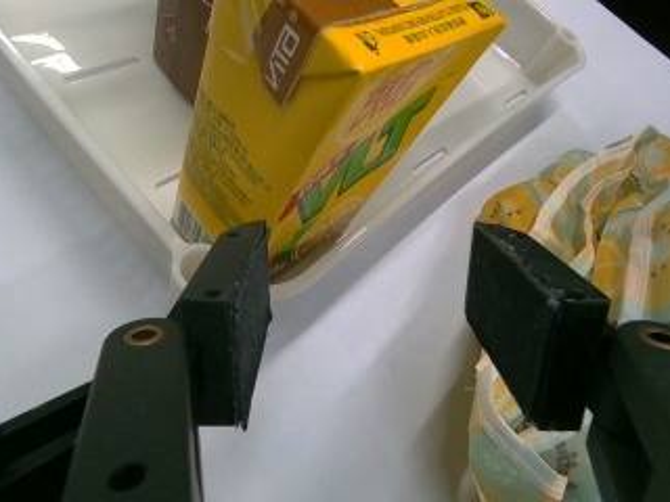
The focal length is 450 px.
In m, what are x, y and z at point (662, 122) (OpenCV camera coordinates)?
(0.279, -0.110, 0.391)

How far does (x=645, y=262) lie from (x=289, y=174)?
5.59 inches

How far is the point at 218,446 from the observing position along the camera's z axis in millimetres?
144

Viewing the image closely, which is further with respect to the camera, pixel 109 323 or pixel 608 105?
pixel 608 105

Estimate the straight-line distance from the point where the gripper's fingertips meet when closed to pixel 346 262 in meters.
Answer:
0.09

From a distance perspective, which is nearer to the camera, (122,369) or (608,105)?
(122,369)

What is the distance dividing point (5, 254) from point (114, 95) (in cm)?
8.2

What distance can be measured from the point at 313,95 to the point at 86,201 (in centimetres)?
11.4

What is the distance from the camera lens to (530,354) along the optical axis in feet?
0.26

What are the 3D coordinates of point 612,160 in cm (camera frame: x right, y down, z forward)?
(14.5, -4.8, 23.9)

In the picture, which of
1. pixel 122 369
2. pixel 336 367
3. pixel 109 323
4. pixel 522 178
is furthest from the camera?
pixel 522 178

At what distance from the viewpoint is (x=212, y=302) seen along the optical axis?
0.232 ft

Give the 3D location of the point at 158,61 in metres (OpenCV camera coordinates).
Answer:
(-0.080, -0.085, 0.200)

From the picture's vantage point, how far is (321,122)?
0.10 metres

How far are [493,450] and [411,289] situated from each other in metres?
0.08

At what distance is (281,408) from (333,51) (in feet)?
0.39

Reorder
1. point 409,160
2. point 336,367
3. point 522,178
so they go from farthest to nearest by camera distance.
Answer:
point 522,178, point 409,160, point 336,367

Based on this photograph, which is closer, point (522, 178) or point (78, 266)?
point (78, 266)

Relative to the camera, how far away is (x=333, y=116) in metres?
0.10

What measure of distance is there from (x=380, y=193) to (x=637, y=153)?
14.7 cm

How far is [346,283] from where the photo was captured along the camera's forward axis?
193mm

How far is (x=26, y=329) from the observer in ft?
0.46

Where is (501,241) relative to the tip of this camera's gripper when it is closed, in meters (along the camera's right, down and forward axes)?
(0.026, -0.008, -0.021)

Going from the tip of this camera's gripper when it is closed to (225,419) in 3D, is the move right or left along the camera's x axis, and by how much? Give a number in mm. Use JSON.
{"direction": "left", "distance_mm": 26}

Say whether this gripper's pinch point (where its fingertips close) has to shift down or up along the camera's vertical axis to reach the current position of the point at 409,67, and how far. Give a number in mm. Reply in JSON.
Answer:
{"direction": "up", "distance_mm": 46}

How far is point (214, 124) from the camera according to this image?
0.12 meters

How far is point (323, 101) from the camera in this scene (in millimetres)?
93
